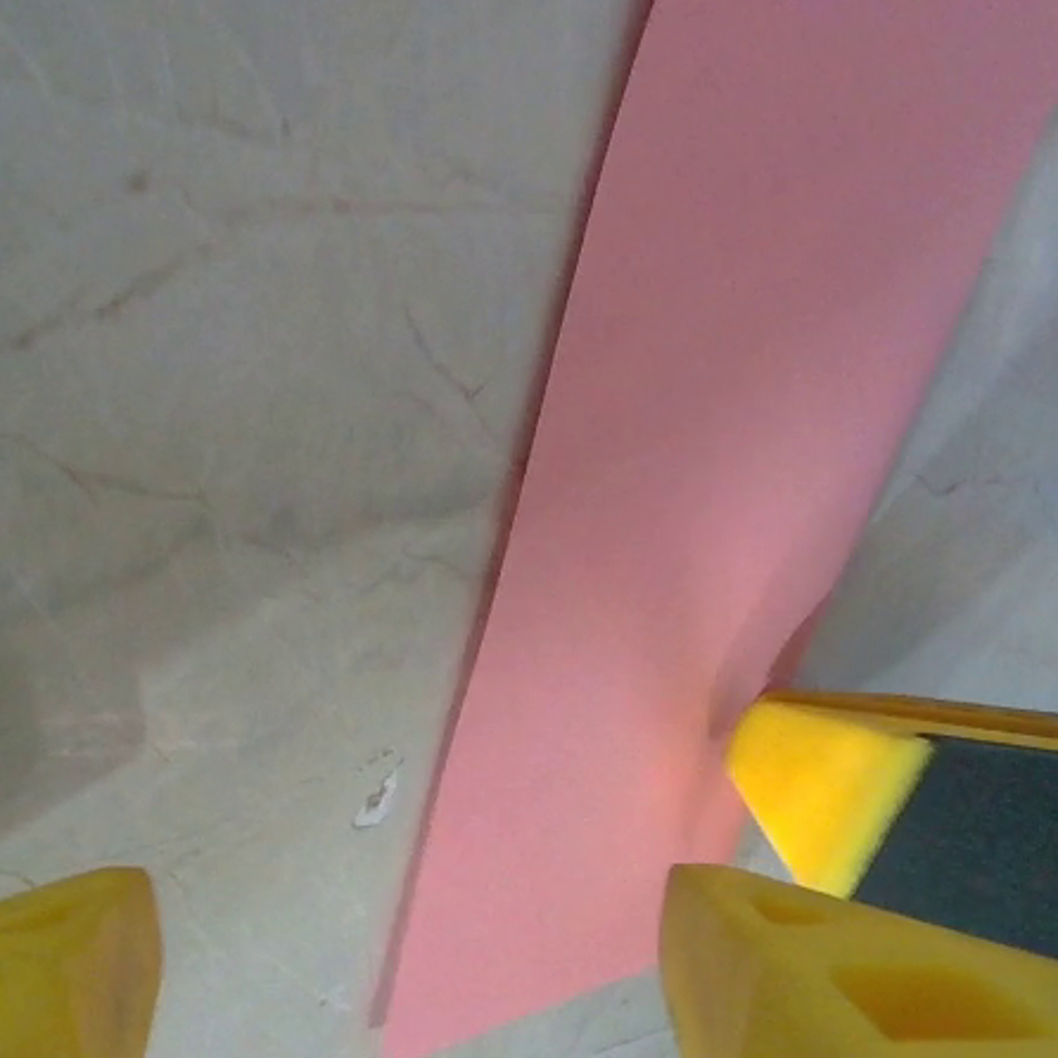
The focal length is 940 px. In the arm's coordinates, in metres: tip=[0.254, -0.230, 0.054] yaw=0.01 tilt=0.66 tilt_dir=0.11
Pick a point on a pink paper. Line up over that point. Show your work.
Pink paper: at (817, 162)
Spot straight below the gripper: (233, 754)
Error right in the picture ~ 0.106 m
Error up in the picture ~ 0.070 m
Picture right, in the arm's axes = (cos(yaw), sin(yaw)) = (cos(0.01), sin(0.01)) = (1.000, 0.010)
Picture up, in the arm's axes = (-sin(yaw), cos(yaw)) = (-0.010, 1.000)
Move = error right * picture right + error up * picture up = 0.106 * (1.000, 0.010) + 0.070 * (-0.010, 1.000) = (0.105, 0.071) m
New position = tip + move = (0.254, -0.230) + (0.105, 0.071) = (0.359, -0.159) m
Length of the move = sqrt(0.105**2 + 0.071**2) = 0.127 m
Lined up to begin with (within 0.02 m)? 0.127 >= 0.02, so no
